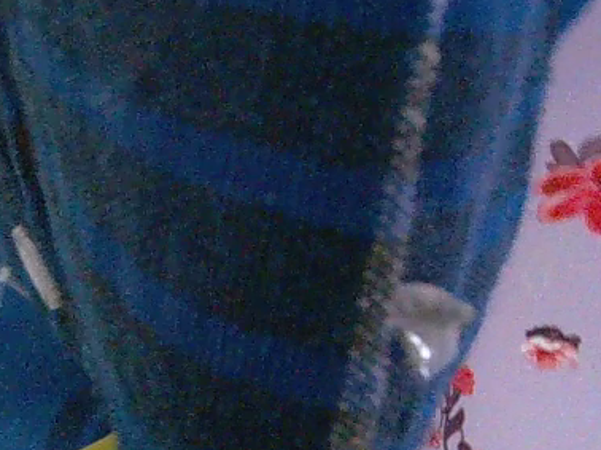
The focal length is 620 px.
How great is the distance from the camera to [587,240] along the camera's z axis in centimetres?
54.2

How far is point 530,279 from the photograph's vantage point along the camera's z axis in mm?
564

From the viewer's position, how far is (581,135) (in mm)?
550

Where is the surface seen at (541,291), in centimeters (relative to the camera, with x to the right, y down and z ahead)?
(20.3, 5.6, 55.8)

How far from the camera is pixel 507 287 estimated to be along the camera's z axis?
0.574m

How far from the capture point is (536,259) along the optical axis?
1.847 feet

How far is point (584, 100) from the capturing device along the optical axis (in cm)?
55.0

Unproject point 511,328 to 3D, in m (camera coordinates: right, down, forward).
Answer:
(0.182, 0.089, 0.570)

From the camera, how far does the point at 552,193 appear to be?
1.836ft

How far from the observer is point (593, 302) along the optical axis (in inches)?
21.06

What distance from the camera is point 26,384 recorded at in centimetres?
21.5

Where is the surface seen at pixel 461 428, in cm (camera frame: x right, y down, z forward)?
(14.3, 18.3, 58.7)
